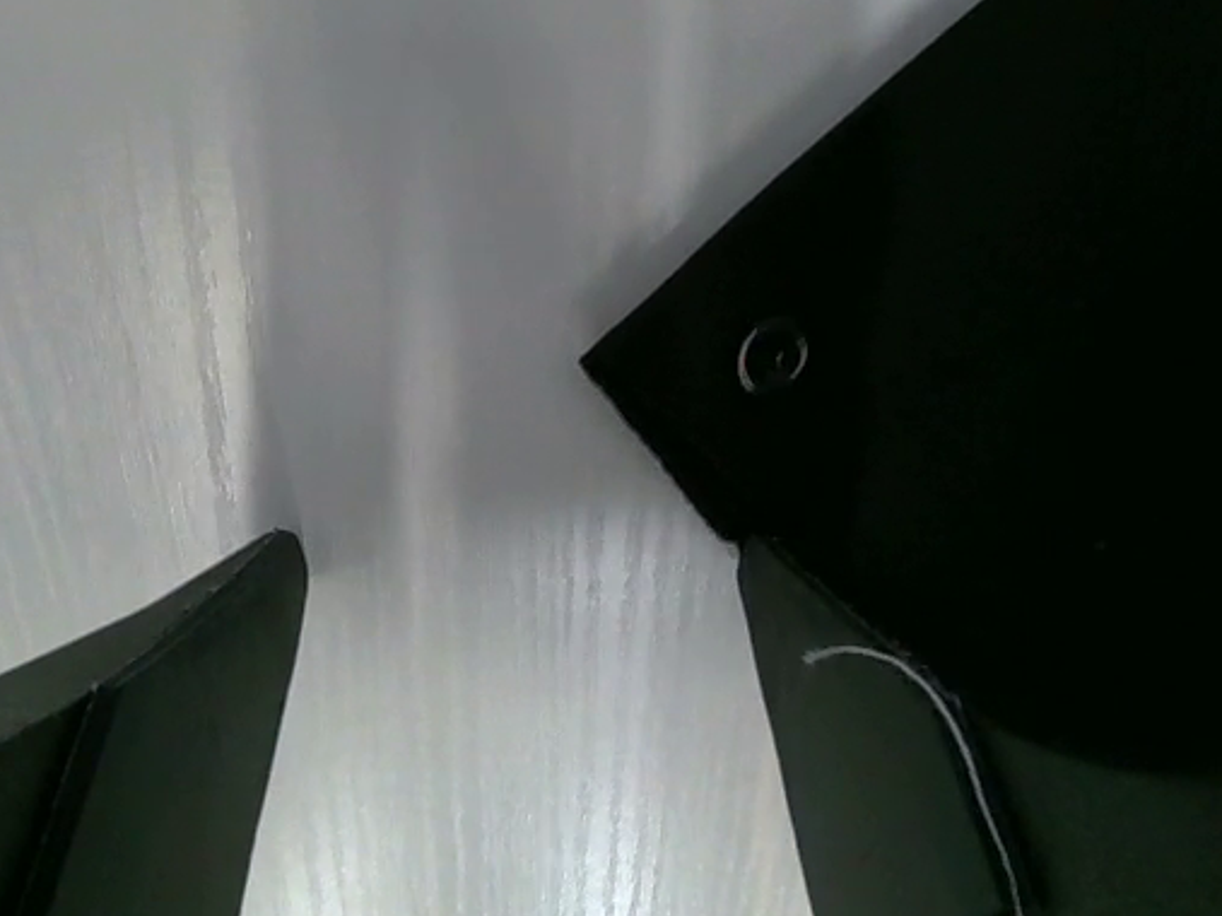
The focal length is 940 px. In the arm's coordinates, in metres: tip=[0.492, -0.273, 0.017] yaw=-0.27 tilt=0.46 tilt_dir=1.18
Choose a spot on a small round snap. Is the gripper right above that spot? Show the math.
Small round snap: pixel (774, 353)
Going straight down, the gripper lands at: (526, 552)
Error right in the picture: about 0.035 m
Error up in the picture: about 0.035 m
Picture right, in the arm's axes = (cos(yaw), sin(yaw)) = (cos(-0.27), sin(-0.27)) = (0.964, -0.267)
Picture up, in the arm's axes = (-sin(yaw), cos(yaw)) = (0.267, 0.964)
Move = error right * picture right + error up * picture up = 0.035 * (0.964, -0.267) + 0.035 * (0.267, 0.964) = (0.043, 0.024) m
New position = tip + move = (0.492, -0.273) + (0.043, 0.024) = (0.535, -0.249) m
Length of the move = sqrt(0.043^2 + 0.024^2) = 0.049 m
Lined up (within 0.02 m)? 0.049 >= 0.02, so no
